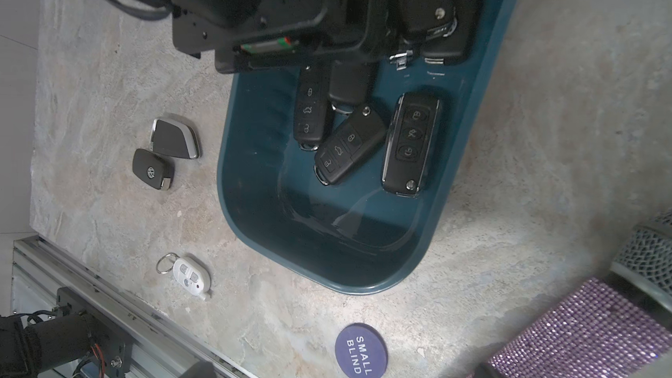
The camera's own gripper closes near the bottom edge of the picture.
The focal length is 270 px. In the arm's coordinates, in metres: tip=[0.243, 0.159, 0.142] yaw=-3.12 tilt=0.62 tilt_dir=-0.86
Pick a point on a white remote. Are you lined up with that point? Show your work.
White remote: pixel (190, 274)
Spot straight below the gripper: (411, 285)
Offset right in the picture: about -0.253 m
Offset up in the picture: about -0.012 m, after correcting for the viewing angle (in raw pixels, the point is above the landing spot)
Picture right, in the arm's axes = (cos(yaw), sin(yaw)) = (cos(-3.12), sin(-3.12)) = (-1.000, -0.022)
Picture up, in the arm's axes = (-sin(yaw), cos(yaw)) = (0.022, -1.000)
Move = offset right * picture right + offset up * picture up = -0.253 * (-1.000, -0.022) + (-0.012) * (0.022, -1.000) = (0.253, 0.018) m
Goal = tip + move = (0.243, 0.159) + (0.253, 0.018) = (0.496, 0.177) m
Length of the move = sqrt(0.253^2 + 0.018^2) = 0.254 m
Lined up (within 0.02 m)? 0.254 >= 0.02, so no
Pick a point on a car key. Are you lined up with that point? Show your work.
Car key: pixel (419, 108)
Spot straight below the gripper: (411, 285)
Offset right in the picture: about 0.010 m
Offset up in the picture: about 0.124 m
Picture right, in the arm's axes = (cos(yaw), sin(yaw)) = (cos(-3.12), sin(-3.12)) = (-1.000, -0.022)
Picture up, in the arm's axes = (-sin(yaw), cos(yaw)) = (0.022, -1.000)
Move = offset right * picture right + offset up * picture up = 0.010 * (-1.000, -0.022) + 0.124 * (0.022, -1.000) = (-0.007, -0.124) m
Goal = tip + move = (0.243, 0.159) + (-0.007, -0.124) = (0.236, 0.035) m
Length of the move = sqrt((-0.007)^2 + (-0.124)^2) = 0.124 m
Lined up (within 0.02 m)? 0.124 >= 0.02, so no
